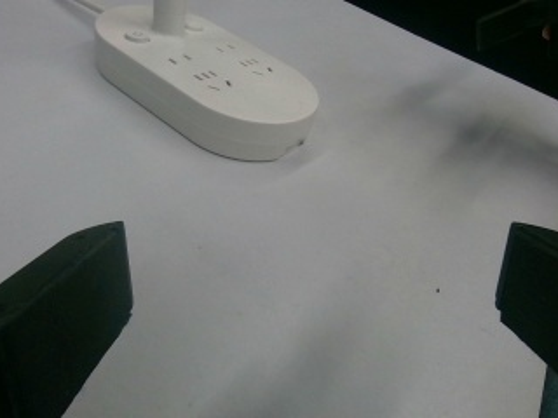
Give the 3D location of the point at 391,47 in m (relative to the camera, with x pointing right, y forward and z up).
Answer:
(0.140, 0.471, 0.201)

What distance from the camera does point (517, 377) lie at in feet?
0.59

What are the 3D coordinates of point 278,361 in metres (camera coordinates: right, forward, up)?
(0.000, 0.157, -0.063)

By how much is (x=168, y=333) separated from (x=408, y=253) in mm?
141

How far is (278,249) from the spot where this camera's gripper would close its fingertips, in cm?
8.7

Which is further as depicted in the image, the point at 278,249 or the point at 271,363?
the point at 278,249

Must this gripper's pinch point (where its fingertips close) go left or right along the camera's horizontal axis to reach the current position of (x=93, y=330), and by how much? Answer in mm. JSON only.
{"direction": "left", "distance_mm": 46}

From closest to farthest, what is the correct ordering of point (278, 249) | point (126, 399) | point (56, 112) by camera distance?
point (126, 399), point (278, 249), point (56, 112)

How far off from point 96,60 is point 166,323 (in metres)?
0.20

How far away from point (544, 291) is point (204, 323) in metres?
0.12

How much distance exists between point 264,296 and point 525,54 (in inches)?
25.05

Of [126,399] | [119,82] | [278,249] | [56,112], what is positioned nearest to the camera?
[126,399]

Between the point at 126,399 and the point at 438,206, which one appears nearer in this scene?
the point at 126,399

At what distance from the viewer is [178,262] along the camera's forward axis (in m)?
0.18

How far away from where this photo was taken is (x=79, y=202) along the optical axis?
0.616ft

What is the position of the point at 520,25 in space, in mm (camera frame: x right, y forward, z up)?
(192, 298, 146)

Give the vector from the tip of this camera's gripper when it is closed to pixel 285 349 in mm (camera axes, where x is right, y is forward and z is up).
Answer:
(-7, 48, -52)

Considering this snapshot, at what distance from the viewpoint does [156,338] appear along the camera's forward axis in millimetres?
151

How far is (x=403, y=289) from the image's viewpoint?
0.20 metres

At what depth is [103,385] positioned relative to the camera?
5.30 inches

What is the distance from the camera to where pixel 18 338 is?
0.06 metres

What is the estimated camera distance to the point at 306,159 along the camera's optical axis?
0.857ft

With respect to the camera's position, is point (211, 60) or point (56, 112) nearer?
point (56, 112)

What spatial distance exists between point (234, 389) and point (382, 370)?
0.07 metres

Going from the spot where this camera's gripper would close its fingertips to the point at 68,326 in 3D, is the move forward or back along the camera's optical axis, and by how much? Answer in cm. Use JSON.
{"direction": "back", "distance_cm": 4.7}

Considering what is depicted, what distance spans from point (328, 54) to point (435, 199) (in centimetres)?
21.7

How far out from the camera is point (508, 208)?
0.28m
